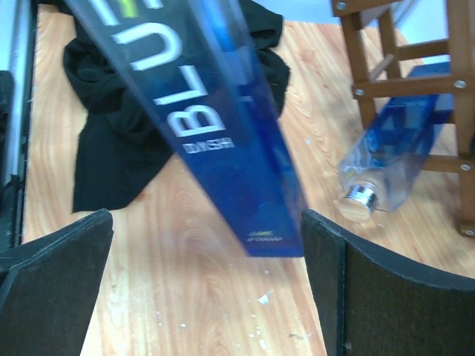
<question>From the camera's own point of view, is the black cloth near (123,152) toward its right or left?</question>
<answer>Left</answer>
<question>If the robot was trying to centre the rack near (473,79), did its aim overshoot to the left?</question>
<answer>Yes</answer>
